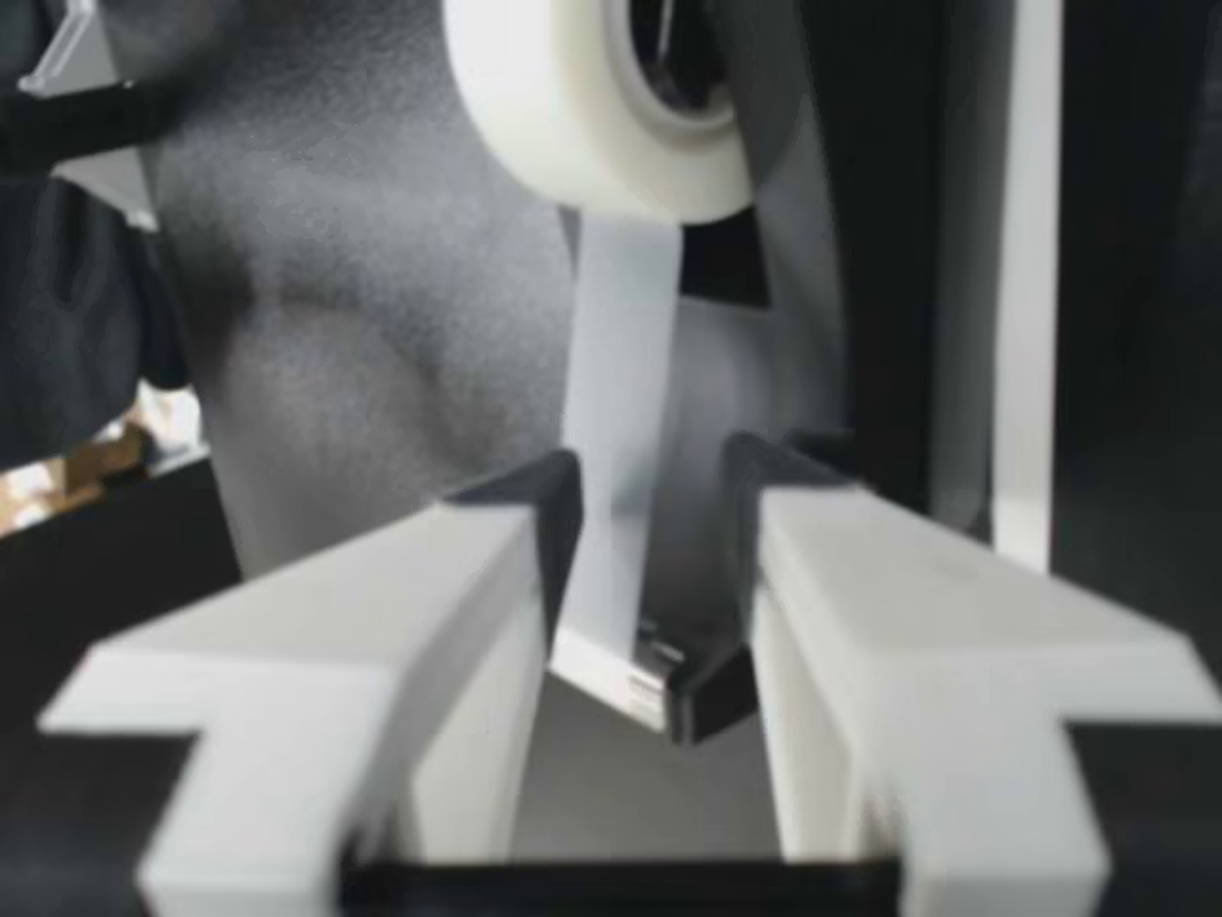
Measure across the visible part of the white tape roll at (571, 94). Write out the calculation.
Real size ≈ 3.3 cm
Edges: (468, 112), (734, 112)
Size in the image = 734 - 468 = 266 px
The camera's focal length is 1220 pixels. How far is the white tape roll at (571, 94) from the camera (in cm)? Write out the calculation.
Depth = focal length × real size / size in the image = 1220 × 3.3 / 266 = 15.1 cm
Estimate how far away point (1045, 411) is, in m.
0.175
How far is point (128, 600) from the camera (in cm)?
178.2
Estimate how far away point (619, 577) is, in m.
0.160
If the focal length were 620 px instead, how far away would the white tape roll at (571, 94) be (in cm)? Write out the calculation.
Depth = focal length × real size / size in the image = 620 × 3.3 / 266 = 7.7 cm
